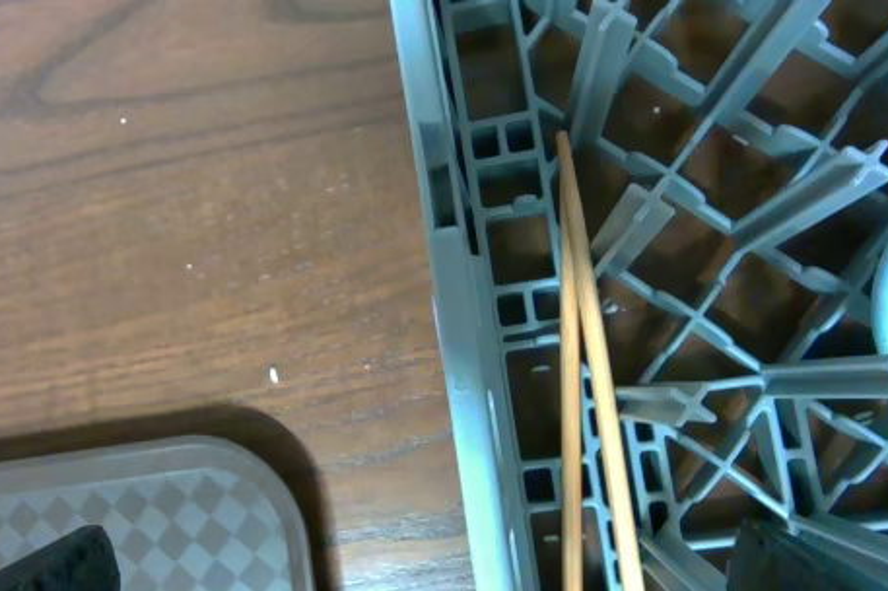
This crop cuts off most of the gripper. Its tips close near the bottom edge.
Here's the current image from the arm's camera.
**How far to the side of the end effector does the grey rack seen at (745, 411) lie (cm)? Answer in JSON. Positive means right.**
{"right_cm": 12.2}

**Estimate the distance from the camera to the grey rack seen at (745, 411). [cm] Answer in JSON.**
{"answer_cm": 22.8}

